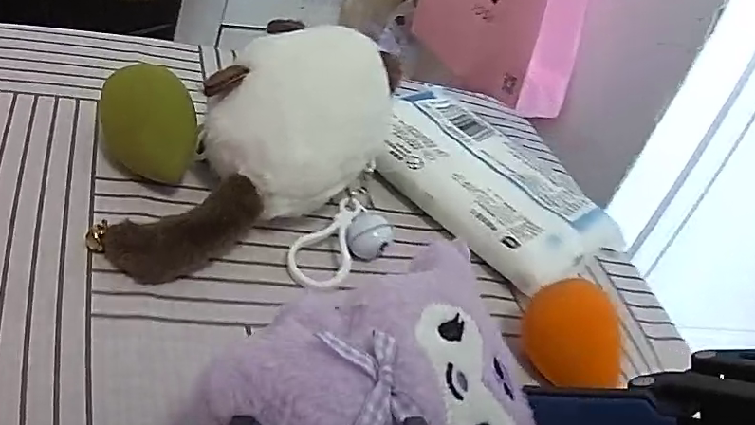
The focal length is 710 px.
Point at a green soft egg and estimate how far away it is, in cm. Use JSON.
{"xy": [146, 133], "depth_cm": 27.4}
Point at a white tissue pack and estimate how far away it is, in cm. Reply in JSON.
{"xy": [495, 192], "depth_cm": 33.5}
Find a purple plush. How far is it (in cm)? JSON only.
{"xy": [367, 377], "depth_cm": 17.4}
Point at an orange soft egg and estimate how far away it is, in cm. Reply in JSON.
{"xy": [571, 332], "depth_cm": 26.2}
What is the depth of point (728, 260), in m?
0.984
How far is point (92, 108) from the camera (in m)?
0.316
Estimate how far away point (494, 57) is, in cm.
93.4
